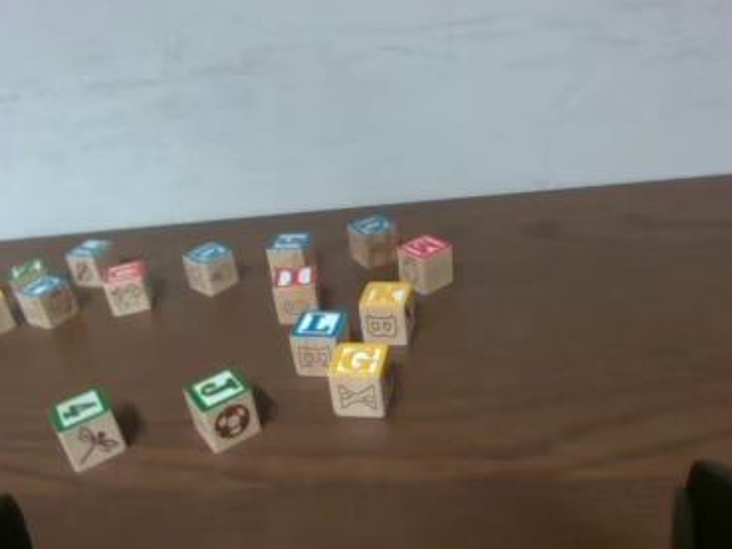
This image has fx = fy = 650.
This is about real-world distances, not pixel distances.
Q: What distance separates the point at column 56, row 540 from the point at column 610, row 548?
A: Around 26.0 centimetres
Q: Is it the case that the point at column 610, row 548 is closer to the camera than the point at column 298, row 104?
A: Yes
Q: How far is the point at column 479, row 109 to the point at column 433, row 440?
A: Around 33.4 centimetres
Q: Along the viewing direction, how far away is the point at column 479, row 109?
A: Around 57.2 centimetres
